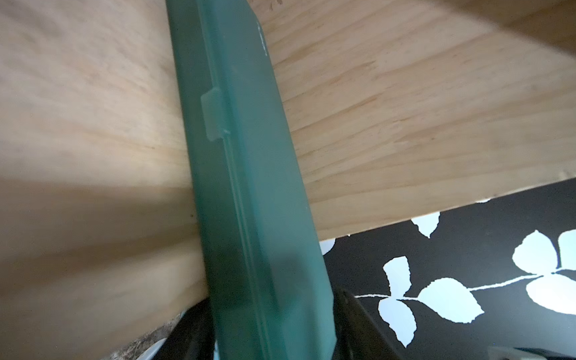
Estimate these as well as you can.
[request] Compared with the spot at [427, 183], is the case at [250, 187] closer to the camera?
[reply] yes
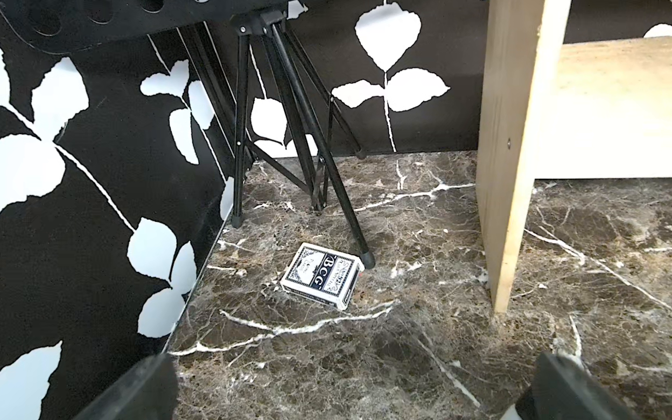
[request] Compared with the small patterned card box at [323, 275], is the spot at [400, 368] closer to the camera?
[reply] yes
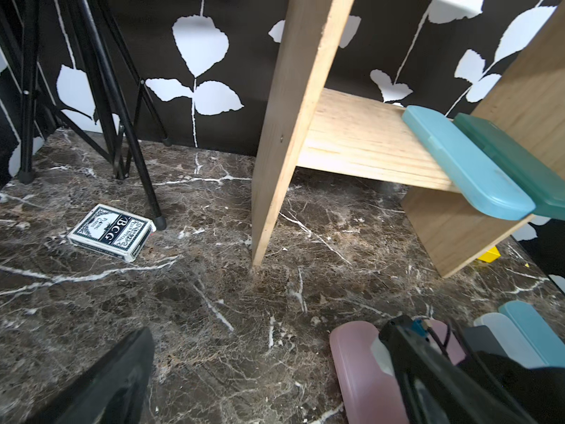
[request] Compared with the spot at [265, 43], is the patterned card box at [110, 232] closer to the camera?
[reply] yes
